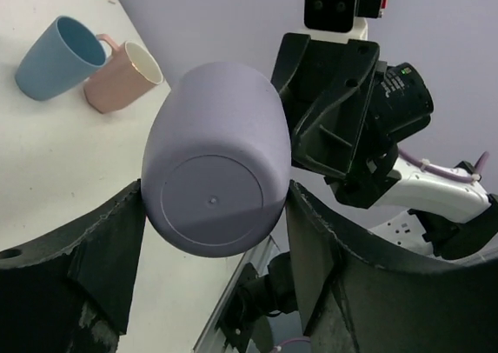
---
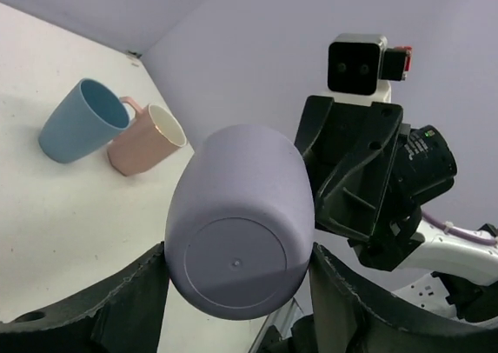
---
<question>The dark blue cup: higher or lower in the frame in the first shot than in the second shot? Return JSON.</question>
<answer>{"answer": "higher"}</answer>
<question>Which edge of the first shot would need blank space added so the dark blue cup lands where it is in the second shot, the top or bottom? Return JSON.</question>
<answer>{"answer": "top"}</answer>
